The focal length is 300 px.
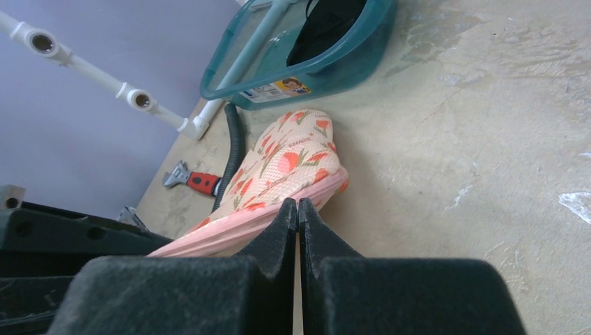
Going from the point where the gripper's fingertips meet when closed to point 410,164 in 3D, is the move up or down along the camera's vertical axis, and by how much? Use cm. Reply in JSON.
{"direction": "up", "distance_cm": 2.4}

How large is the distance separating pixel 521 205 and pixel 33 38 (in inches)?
24.60

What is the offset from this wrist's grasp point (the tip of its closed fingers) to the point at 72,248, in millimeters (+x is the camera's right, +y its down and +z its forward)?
(-124, 27, 15)

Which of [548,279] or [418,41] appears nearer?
[548,279]

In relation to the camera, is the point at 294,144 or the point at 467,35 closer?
the point at 294,144

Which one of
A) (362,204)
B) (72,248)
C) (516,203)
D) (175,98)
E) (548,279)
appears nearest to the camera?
(72,248)

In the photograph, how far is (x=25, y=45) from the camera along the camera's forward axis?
0.429 m

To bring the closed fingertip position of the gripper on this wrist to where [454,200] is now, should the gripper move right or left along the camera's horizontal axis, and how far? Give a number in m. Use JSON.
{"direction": "right", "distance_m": 0.137}

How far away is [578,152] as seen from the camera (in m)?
0.223

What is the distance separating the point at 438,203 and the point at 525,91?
12.6 cm

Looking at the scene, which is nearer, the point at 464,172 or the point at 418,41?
the point at 464,172

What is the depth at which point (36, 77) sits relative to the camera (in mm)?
592

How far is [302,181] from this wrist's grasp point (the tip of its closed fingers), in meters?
0.046

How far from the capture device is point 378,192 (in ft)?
1.038

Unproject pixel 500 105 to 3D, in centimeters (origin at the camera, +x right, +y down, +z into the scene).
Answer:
(18.3, -6.1, 27.5)

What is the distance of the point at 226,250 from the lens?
0.169m

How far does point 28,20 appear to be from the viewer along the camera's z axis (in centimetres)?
57.1

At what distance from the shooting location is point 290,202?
13.6cm

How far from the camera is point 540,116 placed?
250mm

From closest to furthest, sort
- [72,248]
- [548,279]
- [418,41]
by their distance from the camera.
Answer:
1. [72,248]
2. [548,279]
3. [418,41]

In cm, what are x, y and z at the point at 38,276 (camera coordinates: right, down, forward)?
(-14.3, 5.6, 16.2)

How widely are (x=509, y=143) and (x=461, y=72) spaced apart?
0.101 m

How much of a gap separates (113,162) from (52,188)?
0.127 m

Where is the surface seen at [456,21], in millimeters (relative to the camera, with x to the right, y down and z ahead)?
(182, -177, 351)

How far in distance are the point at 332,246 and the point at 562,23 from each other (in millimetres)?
334

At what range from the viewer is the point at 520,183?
0.782 ft

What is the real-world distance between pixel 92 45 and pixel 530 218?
80.6cm
